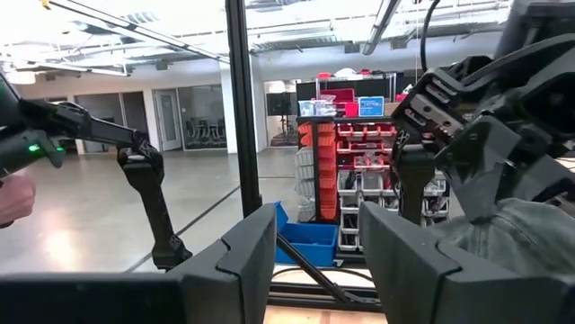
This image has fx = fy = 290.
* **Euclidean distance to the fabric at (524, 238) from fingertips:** 14.4 centimetres
